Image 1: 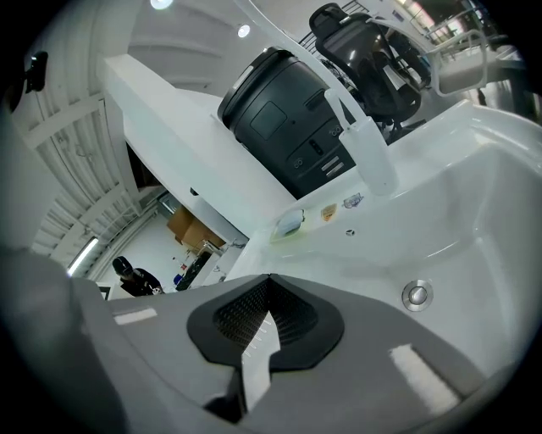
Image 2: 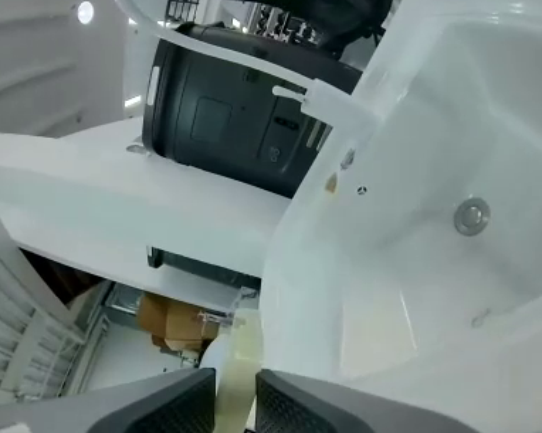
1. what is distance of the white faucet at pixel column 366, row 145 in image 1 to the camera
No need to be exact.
Close to 14 cm.
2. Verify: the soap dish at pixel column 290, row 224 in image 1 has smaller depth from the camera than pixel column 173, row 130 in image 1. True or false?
true
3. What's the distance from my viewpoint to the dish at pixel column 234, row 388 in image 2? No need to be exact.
Roughly 8 cm from the viewpoint.
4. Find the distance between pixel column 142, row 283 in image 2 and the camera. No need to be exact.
Maybe 124 cm.
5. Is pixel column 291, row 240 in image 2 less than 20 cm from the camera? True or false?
false
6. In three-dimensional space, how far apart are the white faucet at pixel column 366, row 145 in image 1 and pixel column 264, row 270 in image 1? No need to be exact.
Around 38 cm, point to point.
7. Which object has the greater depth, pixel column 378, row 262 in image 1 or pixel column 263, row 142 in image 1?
My answer is pixel column 263, row 142 in image 1.
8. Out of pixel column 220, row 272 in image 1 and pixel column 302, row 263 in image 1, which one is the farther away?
pixel column 220, row 272 in image 1
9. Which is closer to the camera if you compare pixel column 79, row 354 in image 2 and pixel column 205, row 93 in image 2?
Pixel column 205, row 93 in image 2, I think.
